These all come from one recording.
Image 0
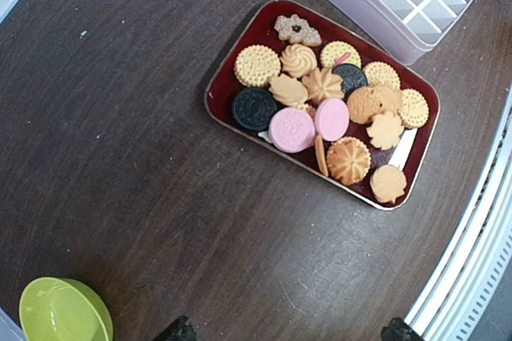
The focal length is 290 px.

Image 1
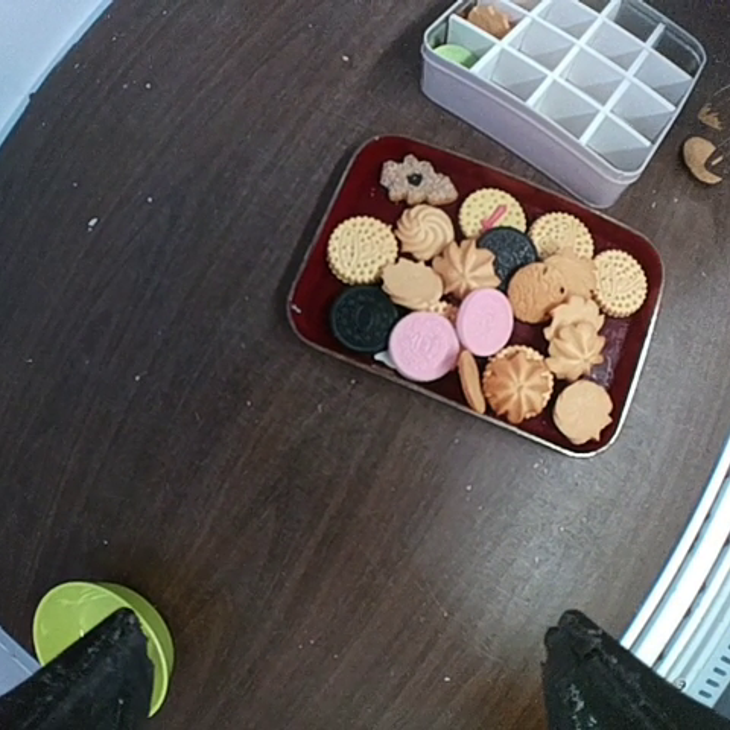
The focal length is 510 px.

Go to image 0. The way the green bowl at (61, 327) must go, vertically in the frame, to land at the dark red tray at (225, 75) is up.
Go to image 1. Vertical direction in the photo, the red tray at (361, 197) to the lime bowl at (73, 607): down.
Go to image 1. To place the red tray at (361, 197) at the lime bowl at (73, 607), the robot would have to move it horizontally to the left in the image.
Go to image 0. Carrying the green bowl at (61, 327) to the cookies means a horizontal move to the right in the frame.
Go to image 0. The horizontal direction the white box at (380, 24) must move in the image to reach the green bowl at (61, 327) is left.
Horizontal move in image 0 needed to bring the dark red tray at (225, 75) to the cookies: right.
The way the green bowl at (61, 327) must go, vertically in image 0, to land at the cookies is up.
